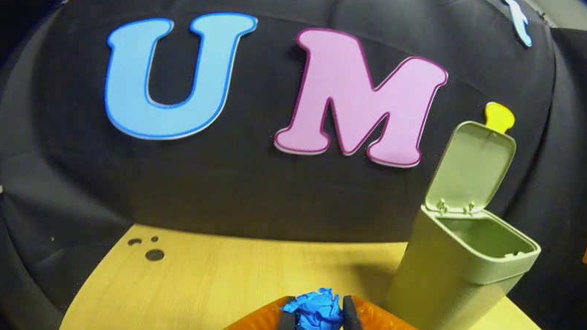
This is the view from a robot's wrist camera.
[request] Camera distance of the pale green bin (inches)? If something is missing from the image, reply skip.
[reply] Close to 9.0 inches.
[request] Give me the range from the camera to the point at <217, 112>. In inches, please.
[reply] 17.3 inches, roughly.
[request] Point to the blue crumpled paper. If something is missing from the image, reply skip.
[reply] <318, 310>
